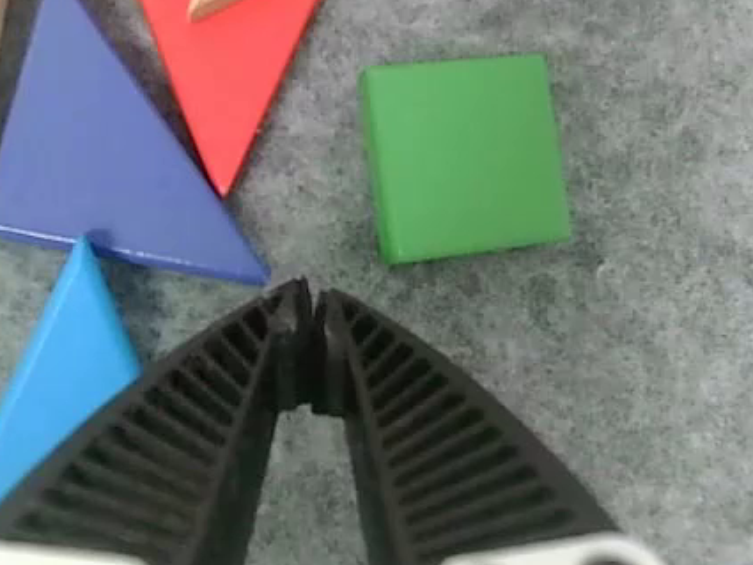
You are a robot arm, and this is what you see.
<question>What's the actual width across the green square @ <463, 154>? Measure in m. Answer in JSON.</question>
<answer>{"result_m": 0.035}</answer>
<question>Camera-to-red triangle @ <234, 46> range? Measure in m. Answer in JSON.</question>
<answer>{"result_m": 0.140}</answer>
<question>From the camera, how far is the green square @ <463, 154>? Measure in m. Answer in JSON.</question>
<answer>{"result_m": 0.139}</answer>
